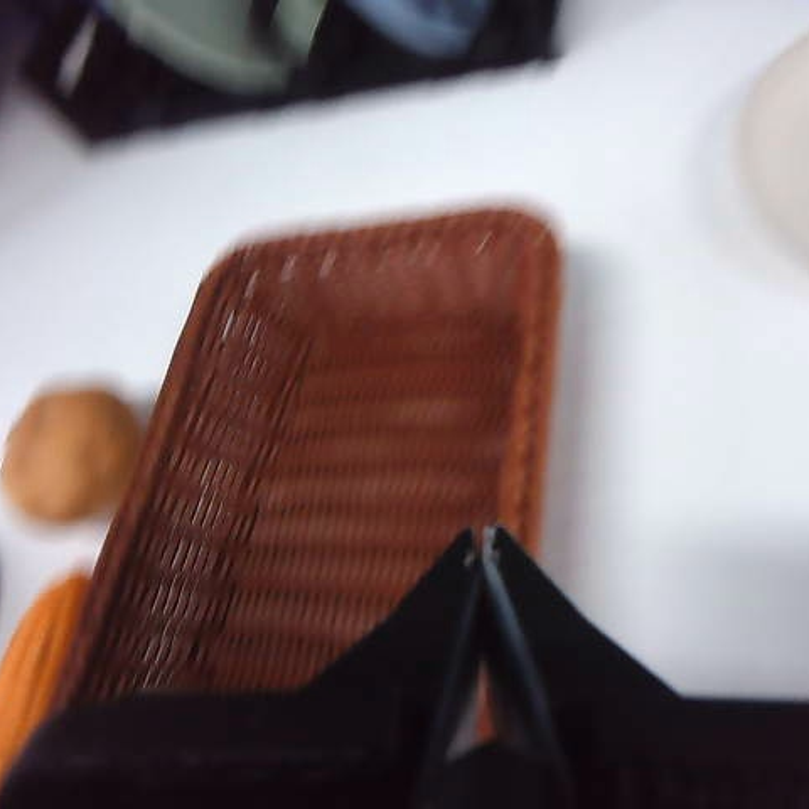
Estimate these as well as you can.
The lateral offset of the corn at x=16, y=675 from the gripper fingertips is nineteen centimetres to the left.
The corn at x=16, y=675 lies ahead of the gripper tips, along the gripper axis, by fifteen centimetres.
